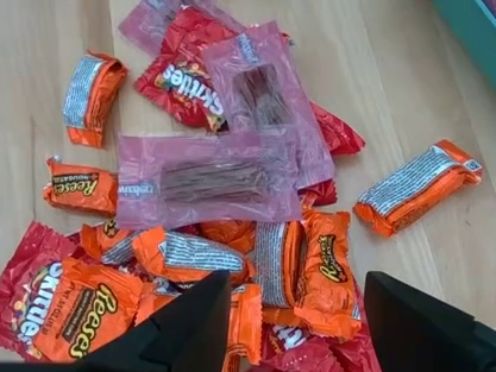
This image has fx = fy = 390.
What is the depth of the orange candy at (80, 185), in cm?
26.0
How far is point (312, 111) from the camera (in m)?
0.24
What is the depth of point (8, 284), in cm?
24.1
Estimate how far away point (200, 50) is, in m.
0.26
